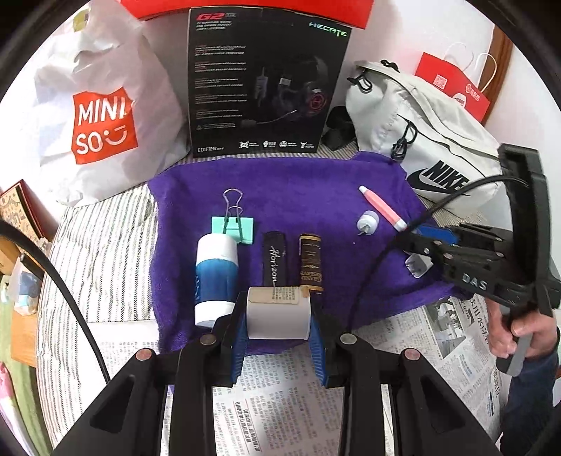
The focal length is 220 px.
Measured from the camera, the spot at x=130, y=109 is 0.142 meters away.
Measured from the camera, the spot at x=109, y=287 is 0.170 meters away.
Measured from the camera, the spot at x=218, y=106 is 0.242 meters away.
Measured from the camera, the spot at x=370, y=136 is 0.300 meters away.
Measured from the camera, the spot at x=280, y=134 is 0.305 meters away.
